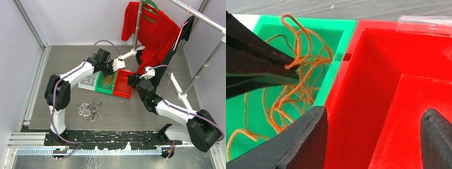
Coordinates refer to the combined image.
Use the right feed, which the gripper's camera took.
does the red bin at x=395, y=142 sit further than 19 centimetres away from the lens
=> Yes.
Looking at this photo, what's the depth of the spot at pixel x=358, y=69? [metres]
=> 0.286 metres.
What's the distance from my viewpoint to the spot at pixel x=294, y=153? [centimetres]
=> 9.6 centimetres.
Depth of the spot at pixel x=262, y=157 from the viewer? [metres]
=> 0.094 metres.
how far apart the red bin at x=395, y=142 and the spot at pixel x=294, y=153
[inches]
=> 9.0 inches.
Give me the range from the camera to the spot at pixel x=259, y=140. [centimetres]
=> 36.5 centimetres.
